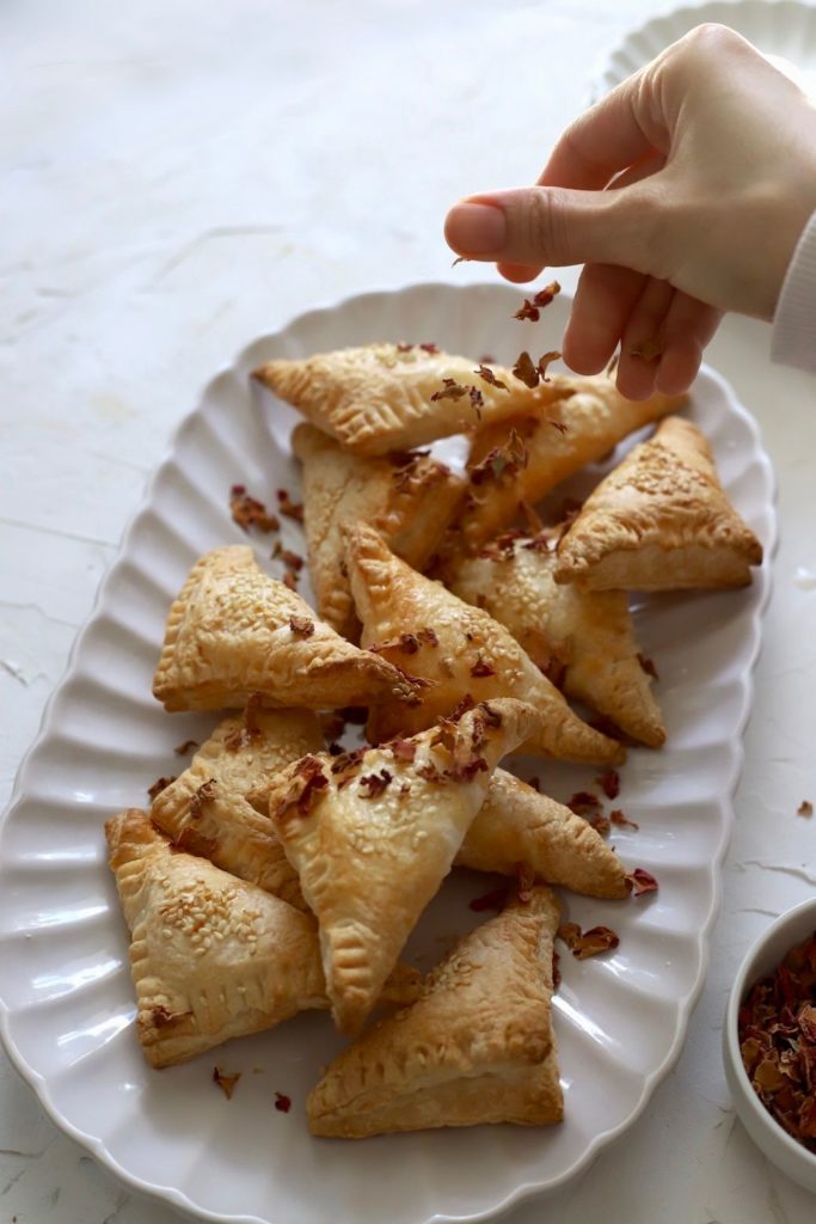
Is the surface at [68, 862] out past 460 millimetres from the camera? yes
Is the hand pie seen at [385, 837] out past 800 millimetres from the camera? no
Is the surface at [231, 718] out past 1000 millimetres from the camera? no
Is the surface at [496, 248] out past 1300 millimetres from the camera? no
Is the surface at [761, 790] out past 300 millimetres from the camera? yes
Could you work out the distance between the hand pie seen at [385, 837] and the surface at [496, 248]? The distance is about 18.9 centimetres.
